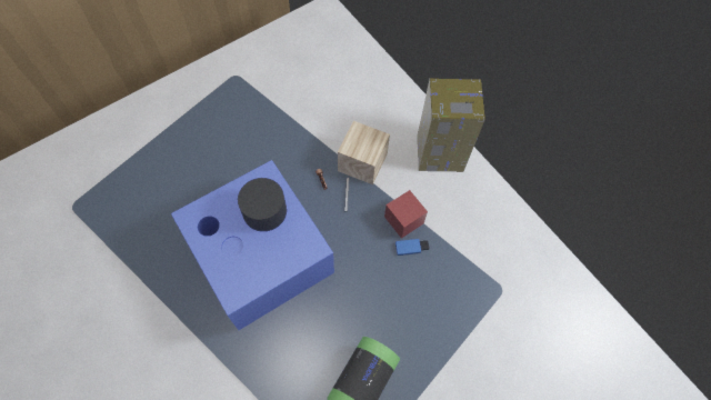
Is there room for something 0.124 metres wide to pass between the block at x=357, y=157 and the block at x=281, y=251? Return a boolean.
False
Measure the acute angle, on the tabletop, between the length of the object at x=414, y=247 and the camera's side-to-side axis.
7°
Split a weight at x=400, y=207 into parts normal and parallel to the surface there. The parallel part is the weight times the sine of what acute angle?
0°
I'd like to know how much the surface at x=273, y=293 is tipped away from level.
89°
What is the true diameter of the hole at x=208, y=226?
0.027 metres
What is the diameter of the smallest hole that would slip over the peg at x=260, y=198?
0.054 metres
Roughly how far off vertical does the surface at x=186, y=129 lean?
90°
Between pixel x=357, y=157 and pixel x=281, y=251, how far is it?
0.171 metres
